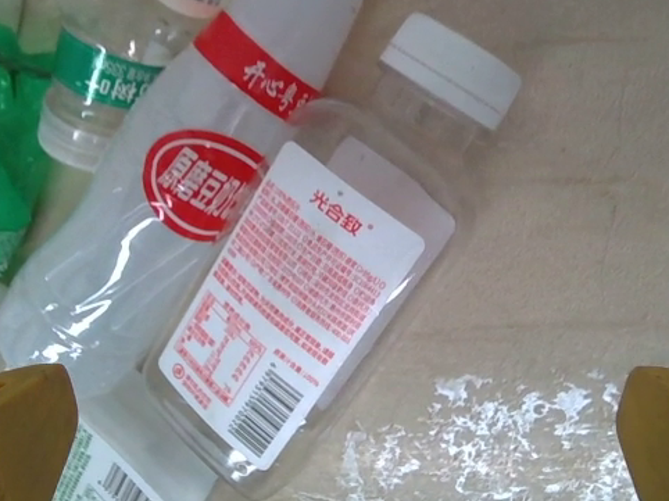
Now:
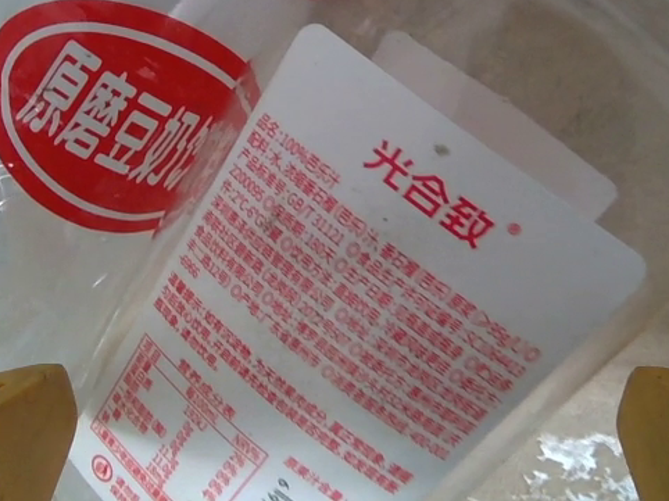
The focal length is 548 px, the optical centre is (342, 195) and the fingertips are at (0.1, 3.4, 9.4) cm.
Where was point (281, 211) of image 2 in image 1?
[274, 223]
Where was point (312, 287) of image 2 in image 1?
[287, 258]
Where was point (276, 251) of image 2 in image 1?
[272, 242]
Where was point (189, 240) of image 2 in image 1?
[232, 240]
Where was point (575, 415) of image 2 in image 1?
[453, 363]
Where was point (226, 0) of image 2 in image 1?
[254, 129]
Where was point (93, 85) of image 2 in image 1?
[193, 166]
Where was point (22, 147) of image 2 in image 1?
[158, 195]
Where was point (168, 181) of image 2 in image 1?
[223, 214]
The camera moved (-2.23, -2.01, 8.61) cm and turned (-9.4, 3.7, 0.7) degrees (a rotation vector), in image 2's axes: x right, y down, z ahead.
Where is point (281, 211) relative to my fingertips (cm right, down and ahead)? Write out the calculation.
In image 1: (274, 223)
Lens distortion: small
With the camera's turn undone = (274, 223) rotated by (9.4, -3.7, -0.7) degrees = (237, 134)
Parallax in y = 134 − 211 = -77 px
Pixels from centre = 134 − 195 = -61 px
Depth = (focal length × move down − pixels from centre × move ahead) / parallax = (548 × (-2.01) − (-61) × 8.61) / (-77) = (-1101.48 − (-525.21)) / (-77) = -576.27 / (-77) = 7.5 cm
Right of the camera = (x − centre x) × depth / focal length = (281 − 342) × 7.5 / 548 = -0.8 cm
Down from the camera = (y − centre y) × depth / focal length = (211 − 195) × 7.5 / 548 = 0.2 cm
From the fingertips = (right, down, depth) − fingertips = (-0.8, 0.2, 7.5) − (0.1, 3.4, 9.4) = (-0.9, -3.2, -1.9) cm
Between the fingers? no
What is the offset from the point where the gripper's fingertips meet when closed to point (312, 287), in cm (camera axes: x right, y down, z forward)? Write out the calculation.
In image 1: (287, 258)
Lens distortion: small
With the camera's turn undone = (287, 258) rotated by (9.4, -3.7, -0.7) degrees = (252, 169)
Parallax in y = 169 − 287 = -118 px
Pixels from centre = 169 − 195 = -26 px
Depth = (focal length × move down − pixels from centre × move ahead) / parallax = (548 × (-2.01) − (-26) × 8.61) / (-118) = (-1101.48 − (-223.86)) / (-118) = -877.62 / (-118) = 7.4 cm
Right of the camera = (x − centre x) × depth / focal length = (312 − 342) × 7.4 / 548 = -0.4 cm
Down from the camera = (y − centre y) × depth / focal length = (287 − 195) × 7.4 / 548 = 1.2 cm
From the fingertips = (right, down, depth) − fingertips = (-0.4, 1.2, 7.4) − (0.1, 3.4, 9.4) = (-0.5, -2.2, -2.0) cm
Between the fingers? no
